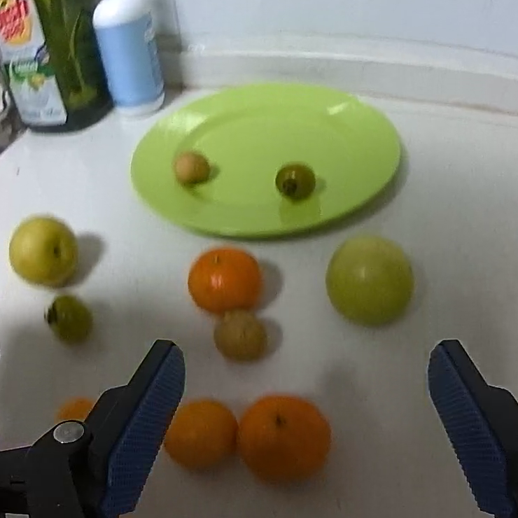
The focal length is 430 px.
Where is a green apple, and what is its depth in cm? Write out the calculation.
Location: (368, 280)
Edge pixels: (370, 235), (370, 326)
Size in pixels = 326 - 235 = 91 px
Actual size ~ 4.8 cm
Distance from the camera = focal length * actual size / size in pixels = 430 * 4.8 / 91 = 22.7 cm
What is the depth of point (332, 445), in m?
0.187
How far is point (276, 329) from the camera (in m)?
0.238
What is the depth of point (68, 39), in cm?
35.8
